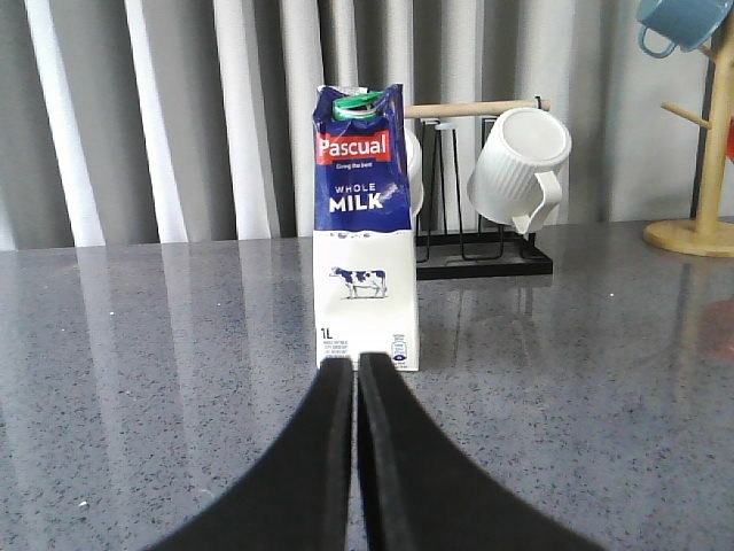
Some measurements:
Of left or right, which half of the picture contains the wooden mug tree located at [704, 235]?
right
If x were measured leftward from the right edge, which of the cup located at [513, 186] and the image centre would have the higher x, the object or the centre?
the centre
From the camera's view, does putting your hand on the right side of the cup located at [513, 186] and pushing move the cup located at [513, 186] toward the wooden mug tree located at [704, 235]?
no
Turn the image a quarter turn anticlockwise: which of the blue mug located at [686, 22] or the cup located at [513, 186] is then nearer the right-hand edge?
the cup
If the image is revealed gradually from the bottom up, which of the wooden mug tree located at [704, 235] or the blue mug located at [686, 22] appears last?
the blue mug
